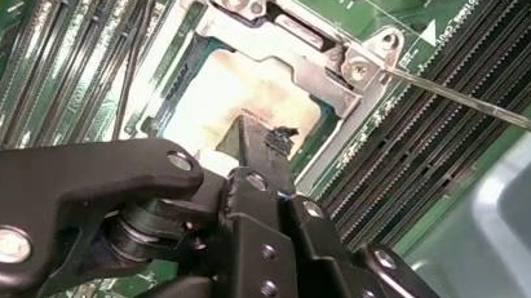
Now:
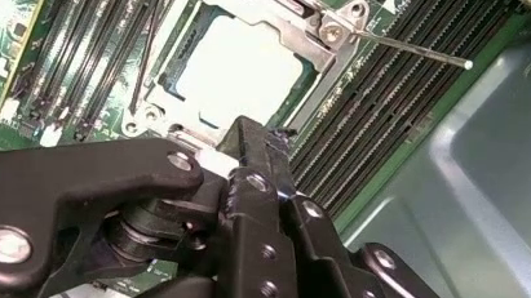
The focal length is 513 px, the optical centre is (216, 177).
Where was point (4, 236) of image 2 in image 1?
on the gripper
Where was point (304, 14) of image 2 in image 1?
[323, 47]
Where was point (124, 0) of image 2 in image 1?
[97, 29]
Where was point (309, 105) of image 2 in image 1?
[327, 154]
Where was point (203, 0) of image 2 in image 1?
[196, 30]
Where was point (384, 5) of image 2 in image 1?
[422, 35]
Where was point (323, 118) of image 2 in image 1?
[344, 169]
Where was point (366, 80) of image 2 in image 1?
[398, 127]
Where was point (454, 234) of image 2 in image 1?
out of view
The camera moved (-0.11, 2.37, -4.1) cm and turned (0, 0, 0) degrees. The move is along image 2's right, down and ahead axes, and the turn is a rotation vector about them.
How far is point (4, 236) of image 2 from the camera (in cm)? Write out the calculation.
Match in image 1: it moves with the camera, so can't triangulate
Depth: about 6.9 cm
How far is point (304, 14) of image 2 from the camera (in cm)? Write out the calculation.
Match in image 1: (323, 47)
Lens distortion: small
Corrected for the turn = (323, 47) rotated by (0, 0, 0) degrees = (323, 47)
Disparity in y = 47 - 14 = 33 px
Pixels from centre = 47 - 177 = -130 px
Depth = (focal length * move down - pixels from centre * move ahead) / disparity = (513 * 2.37 - (-130) * (-4.1)) / 33 = (1215.81 - 533) / 33 = 682.81 / 33 = 20.7 cm
